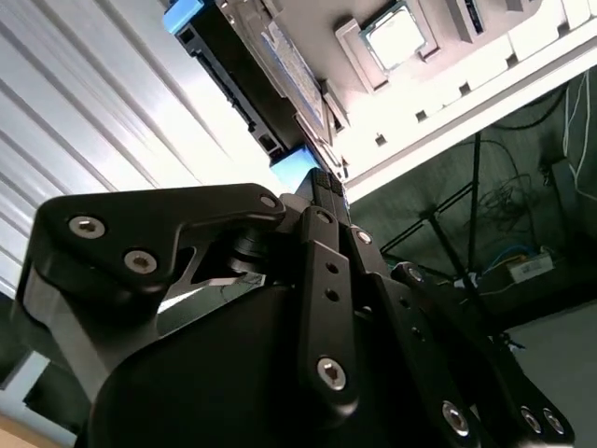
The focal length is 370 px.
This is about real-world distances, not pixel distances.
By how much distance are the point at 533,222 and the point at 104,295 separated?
1594mm

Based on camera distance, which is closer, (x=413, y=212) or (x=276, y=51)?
(x=276, y=51)

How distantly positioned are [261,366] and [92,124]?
333 mm

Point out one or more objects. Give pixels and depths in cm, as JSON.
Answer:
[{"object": "chip", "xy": [396, 28], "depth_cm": 26.8}]

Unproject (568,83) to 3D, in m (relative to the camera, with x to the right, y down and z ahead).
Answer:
(0.825, -0.423, 1.110)

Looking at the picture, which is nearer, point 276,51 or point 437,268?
point 276,51

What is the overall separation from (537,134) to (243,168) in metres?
1.208

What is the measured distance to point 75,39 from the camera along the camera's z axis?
0.951 feet

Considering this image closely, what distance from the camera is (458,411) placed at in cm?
6.9

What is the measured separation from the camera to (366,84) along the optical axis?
0.292 metres

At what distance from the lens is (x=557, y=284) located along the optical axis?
5.047 ft

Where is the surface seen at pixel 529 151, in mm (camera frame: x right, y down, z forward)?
(776, -237, 1222)

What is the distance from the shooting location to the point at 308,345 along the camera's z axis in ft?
0.223

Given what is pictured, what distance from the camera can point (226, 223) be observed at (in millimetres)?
98

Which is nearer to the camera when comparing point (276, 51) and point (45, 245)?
point (45, 245)

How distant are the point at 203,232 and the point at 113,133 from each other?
29.0cm

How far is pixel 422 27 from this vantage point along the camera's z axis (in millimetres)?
270

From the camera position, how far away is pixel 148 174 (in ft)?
1.161
